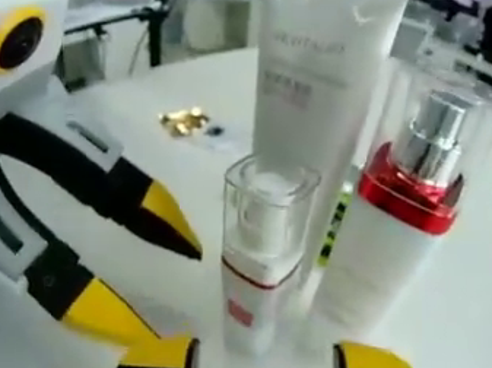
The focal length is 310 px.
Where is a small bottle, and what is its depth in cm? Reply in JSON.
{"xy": [267, 203], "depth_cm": 10.0}
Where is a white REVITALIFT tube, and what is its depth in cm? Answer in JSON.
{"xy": [329, 25], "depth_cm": 9.5}
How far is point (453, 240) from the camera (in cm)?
26.7
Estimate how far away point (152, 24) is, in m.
0.683
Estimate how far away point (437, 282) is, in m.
0.225
